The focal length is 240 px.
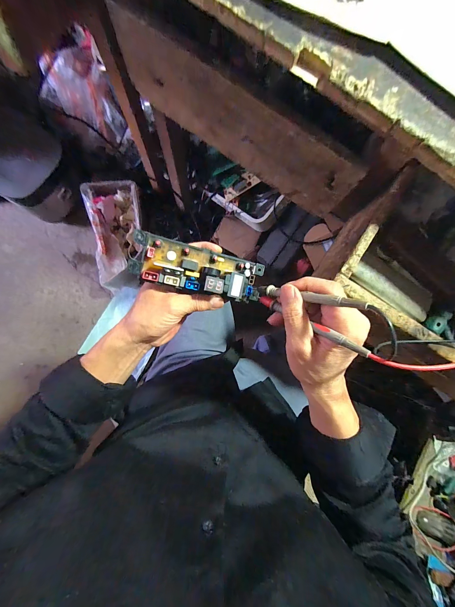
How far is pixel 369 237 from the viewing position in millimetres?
316

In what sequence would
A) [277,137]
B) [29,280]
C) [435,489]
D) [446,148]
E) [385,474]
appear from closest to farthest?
[446,148], [385,474], [277,137], [435,489], [29,280]

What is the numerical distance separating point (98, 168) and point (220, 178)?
507 millimetres

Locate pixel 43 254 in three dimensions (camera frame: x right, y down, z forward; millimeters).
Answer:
(-766, -203, 1010)

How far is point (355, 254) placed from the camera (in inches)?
12.38

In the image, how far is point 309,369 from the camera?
0.247 meters

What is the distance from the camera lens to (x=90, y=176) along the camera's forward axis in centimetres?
91.9

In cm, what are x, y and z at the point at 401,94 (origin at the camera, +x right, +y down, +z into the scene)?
(17.1, -20.6, 23.9)

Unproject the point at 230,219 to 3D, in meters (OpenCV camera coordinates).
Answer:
(0.011, -0.303, 0.872)

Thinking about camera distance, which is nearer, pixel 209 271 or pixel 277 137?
pixel 209 271

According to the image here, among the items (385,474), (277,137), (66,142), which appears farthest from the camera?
(66,142)

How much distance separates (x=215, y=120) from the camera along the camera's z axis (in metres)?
0.388

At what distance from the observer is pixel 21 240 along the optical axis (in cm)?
100.6

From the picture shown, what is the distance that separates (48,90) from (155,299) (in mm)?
1048

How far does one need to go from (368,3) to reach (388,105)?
0.111 metres

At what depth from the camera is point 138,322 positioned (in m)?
0.280

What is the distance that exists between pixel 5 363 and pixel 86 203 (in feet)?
2.273

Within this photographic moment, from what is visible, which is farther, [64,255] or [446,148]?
[64,255]

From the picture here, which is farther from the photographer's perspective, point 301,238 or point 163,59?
point 301,238

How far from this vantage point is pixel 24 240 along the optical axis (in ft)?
3.302

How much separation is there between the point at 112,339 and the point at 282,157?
35.5 cm

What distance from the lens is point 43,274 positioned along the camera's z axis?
3.283 feet

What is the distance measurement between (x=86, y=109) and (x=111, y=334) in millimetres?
955
